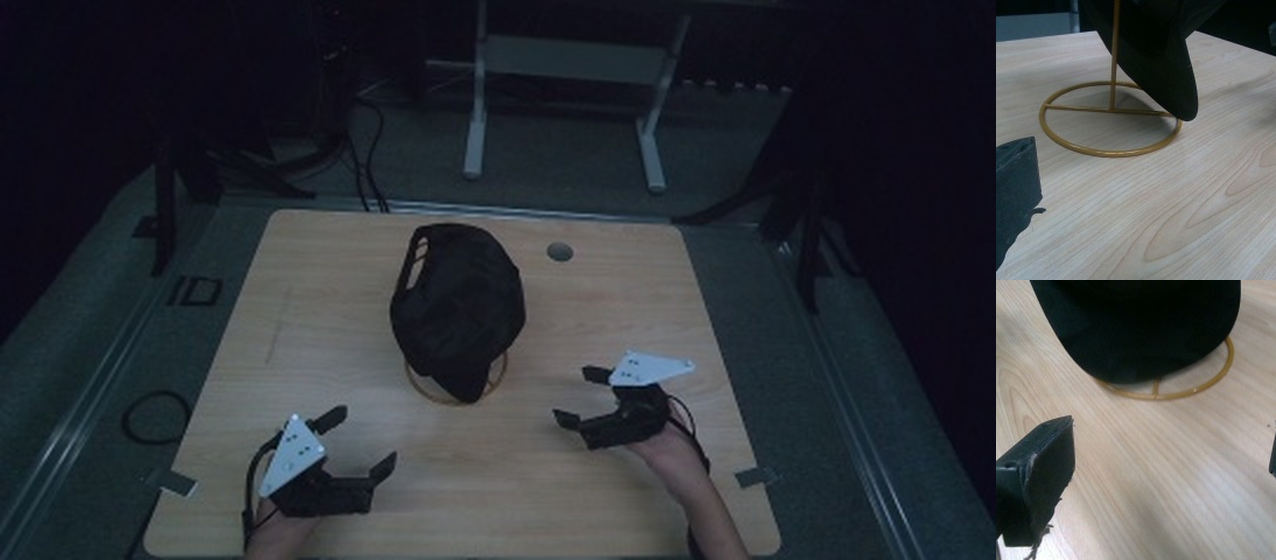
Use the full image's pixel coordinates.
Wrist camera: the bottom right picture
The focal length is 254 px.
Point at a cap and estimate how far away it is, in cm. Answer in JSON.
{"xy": [1140, 320], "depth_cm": 21.2}
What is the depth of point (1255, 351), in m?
0.270
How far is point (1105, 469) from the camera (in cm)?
19.2
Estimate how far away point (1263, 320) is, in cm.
31.0
